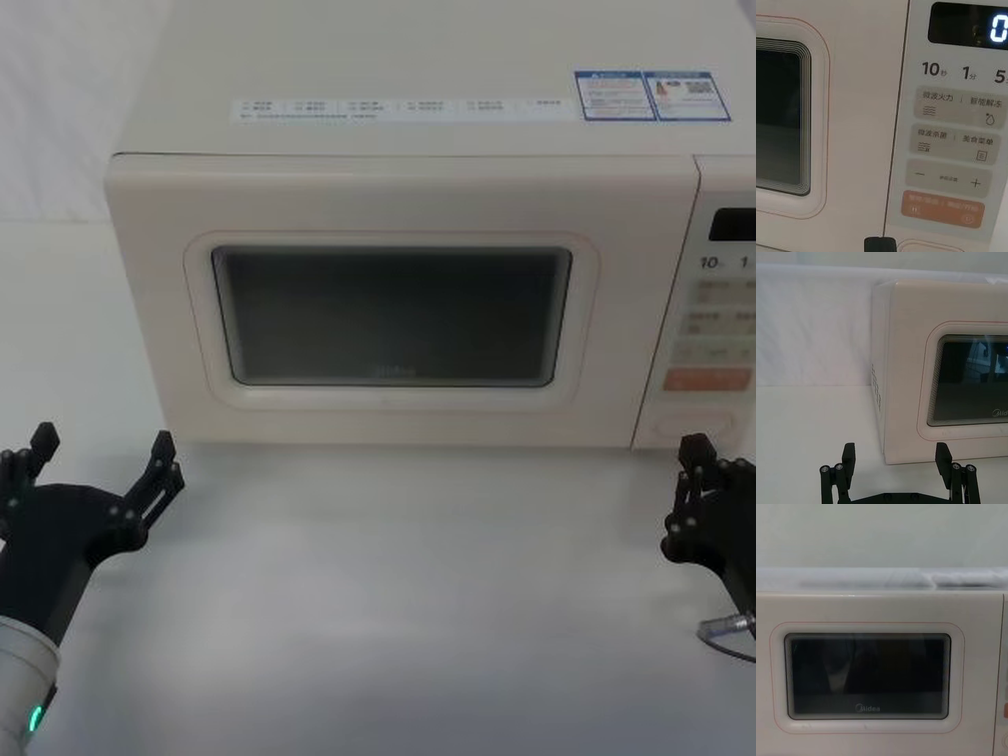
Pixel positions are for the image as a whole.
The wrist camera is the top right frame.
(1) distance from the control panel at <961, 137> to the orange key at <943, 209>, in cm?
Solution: Around 5.8 cm, point to point.
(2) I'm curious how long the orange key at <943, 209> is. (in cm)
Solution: 6.0 cm end to end.
